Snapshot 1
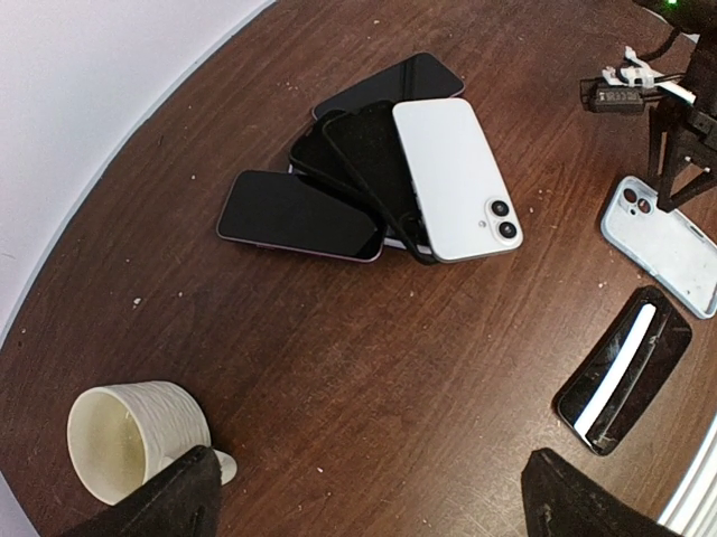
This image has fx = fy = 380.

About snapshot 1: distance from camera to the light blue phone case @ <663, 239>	28.3 centimetres.
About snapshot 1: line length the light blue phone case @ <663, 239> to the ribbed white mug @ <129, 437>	53.8 centimetres.
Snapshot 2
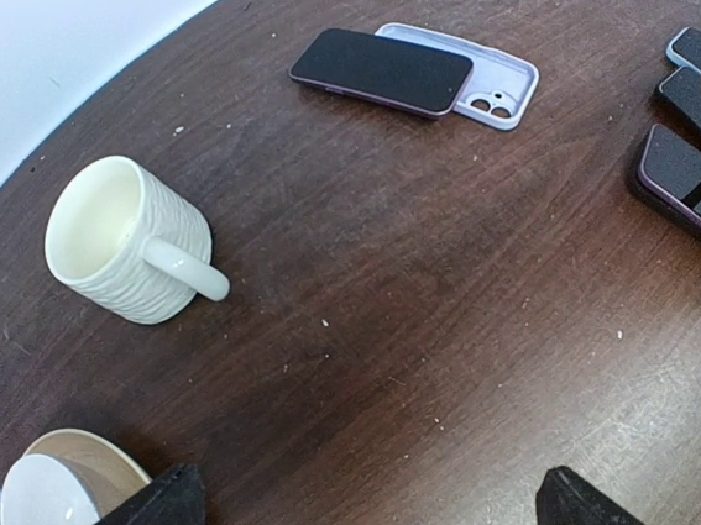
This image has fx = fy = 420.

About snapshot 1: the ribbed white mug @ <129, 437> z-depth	28.2 centimetres.
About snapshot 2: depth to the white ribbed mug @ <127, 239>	21.8 centimetres.
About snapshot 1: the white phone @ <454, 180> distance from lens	27.1 centimetres.
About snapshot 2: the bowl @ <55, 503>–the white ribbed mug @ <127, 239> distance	18.1 centimetres.
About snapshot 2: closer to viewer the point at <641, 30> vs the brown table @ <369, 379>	The brown table @ <369, 379>.
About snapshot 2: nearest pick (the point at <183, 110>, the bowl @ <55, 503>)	The bowl @ <55, 503>.
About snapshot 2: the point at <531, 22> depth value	33.6 centimetres.
